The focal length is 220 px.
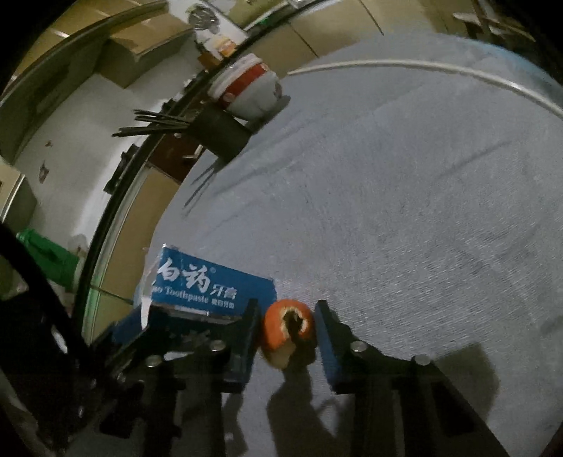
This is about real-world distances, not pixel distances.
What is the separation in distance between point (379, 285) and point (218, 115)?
343 mm

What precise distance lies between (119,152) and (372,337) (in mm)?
1435

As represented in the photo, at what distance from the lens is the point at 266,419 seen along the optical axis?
0.402ft

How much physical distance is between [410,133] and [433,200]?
0.07 metres

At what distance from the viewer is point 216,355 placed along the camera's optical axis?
0.242 feet

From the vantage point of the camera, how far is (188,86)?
1173mm

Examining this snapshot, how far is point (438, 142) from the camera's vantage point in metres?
0.12

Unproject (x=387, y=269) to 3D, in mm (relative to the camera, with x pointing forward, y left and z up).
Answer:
(119, -61, -13)

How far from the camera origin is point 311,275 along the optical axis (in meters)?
0.15

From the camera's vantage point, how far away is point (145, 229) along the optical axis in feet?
1.83

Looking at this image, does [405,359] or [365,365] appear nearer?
[365,365]

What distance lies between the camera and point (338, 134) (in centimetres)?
19.9

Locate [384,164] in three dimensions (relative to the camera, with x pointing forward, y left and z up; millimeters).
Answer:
(149, -78, 66)

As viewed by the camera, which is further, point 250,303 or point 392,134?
point 392,134

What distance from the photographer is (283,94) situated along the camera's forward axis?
36.3 centimetres

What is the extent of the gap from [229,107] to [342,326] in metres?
0.36

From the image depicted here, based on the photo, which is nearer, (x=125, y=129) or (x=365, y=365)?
(x=365, y=365)

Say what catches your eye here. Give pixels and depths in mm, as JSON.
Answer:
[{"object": "orange peel", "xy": [289, 328], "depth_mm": 111}, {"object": "table", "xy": [404, 210], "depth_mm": 125}]
